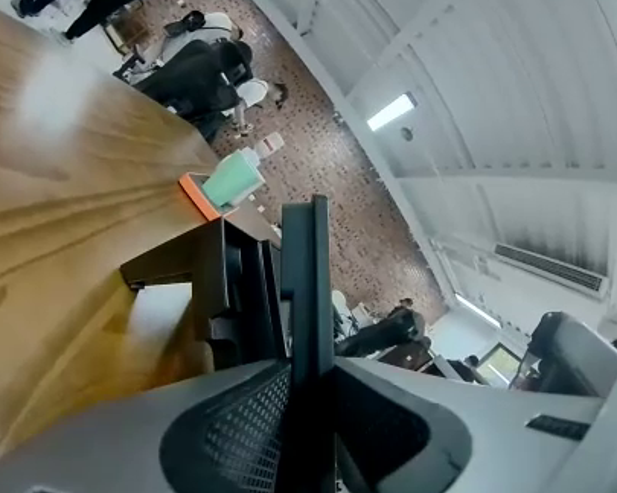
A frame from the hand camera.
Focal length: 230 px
* **camera depth of the spot at [415, 277]:** 4.28 m
* **camera depth of the spot at [145, 165]:** 0.26 m
* **camera depth of the spot at [278, 52]:** 3.02 m
* **camera depth of the spot at [369, 305]:** 4.26 m
